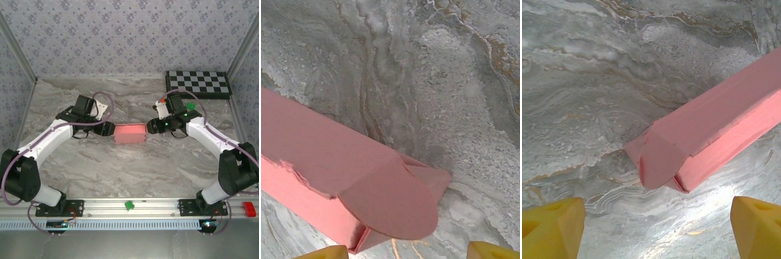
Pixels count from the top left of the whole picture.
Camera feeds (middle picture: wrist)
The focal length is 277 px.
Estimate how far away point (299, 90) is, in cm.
27.2
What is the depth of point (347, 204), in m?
0.089
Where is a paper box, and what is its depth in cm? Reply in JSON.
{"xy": [297, 158], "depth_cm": 10.1}
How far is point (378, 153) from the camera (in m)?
0.112
